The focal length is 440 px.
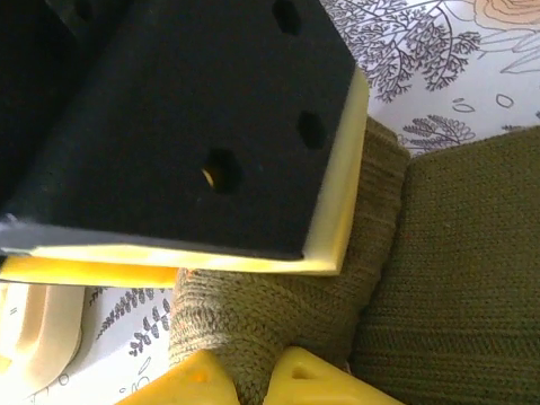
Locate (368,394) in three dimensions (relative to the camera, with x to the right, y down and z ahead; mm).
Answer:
(16, 32, 73)

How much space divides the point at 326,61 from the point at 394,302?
64 millimetres

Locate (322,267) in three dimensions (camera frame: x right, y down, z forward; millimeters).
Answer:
(8, 11, 72)

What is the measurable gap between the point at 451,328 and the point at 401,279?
16mm

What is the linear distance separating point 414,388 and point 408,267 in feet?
0.092

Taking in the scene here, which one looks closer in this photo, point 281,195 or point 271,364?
point 281,195

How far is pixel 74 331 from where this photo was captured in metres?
0.161

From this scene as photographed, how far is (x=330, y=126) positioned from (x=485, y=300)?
58 millimetres

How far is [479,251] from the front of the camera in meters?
0.103

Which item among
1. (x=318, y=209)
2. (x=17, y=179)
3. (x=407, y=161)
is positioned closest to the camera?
(x=17, y=179)

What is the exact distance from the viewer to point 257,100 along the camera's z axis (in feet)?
0.196

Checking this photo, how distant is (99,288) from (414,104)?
0.140 metres

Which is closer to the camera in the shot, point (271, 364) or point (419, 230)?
point (271, 364)

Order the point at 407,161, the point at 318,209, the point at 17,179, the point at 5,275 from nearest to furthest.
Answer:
1. the point at 17,179
2. the point at 318,209
3. the point at 5,275
4. the point at 407,161

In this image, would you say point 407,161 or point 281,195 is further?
point 407,161

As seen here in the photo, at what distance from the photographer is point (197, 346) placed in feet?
0.283

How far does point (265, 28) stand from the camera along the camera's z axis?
0.062 metres

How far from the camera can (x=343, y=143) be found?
0.071 m

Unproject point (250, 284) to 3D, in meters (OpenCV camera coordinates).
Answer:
(-0.004, 0.016, 0.088)

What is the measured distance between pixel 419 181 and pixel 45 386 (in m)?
0.149

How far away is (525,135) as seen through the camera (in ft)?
0.356

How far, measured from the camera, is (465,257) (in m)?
0.104

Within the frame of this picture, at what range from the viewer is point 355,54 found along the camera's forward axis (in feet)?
0.543
